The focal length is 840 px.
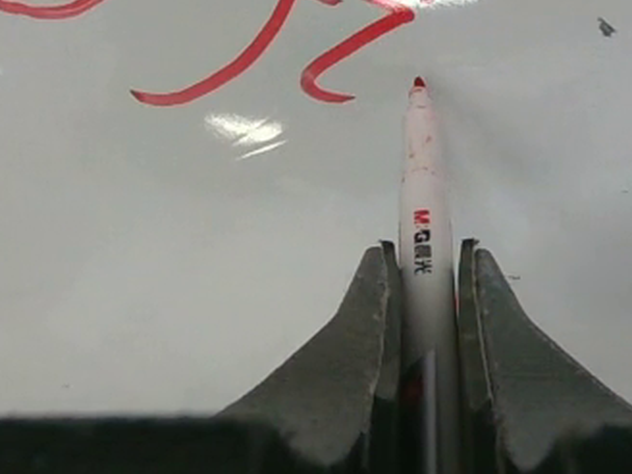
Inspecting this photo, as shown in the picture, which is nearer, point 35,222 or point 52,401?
point 35,222

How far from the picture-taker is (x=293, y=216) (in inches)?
8.59

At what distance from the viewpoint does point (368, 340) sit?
3.89 inches

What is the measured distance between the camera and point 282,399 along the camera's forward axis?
0.082m

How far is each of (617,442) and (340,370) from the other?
5.8 cm

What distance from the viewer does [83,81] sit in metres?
0.217

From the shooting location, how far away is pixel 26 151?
234mm

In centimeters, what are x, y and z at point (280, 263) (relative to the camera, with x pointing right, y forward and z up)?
(-0.8, 22.7, -0.7)

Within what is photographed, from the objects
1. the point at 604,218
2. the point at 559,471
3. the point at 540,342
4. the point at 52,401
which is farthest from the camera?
the point at 52,401

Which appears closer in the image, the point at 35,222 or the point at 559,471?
the point at 559,471

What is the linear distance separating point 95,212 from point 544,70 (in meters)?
0.128

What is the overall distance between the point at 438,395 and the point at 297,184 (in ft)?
0.385

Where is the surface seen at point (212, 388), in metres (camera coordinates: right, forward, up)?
(-0.029, 0.259, -0.044)

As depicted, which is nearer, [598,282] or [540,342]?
[540,342]

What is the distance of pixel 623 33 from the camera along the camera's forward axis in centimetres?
16.8

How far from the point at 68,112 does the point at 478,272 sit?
13.7 centimetres

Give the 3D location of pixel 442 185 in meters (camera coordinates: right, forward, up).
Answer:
(0.024, 0.153, 0.009)

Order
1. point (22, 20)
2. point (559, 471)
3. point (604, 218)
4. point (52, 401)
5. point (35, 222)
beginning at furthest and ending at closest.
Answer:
point (52, 401), point (35, 222), point (22, 20), point (604, 218), point (559, 471)

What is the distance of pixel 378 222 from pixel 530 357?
4.76 inches

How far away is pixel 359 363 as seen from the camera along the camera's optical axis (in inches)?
3.63

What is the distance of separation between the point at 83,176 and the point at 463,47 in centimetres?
11.0

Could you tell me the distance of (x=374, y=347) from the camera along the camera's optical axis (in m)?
0.096

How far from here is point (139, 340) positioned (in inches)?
10.14
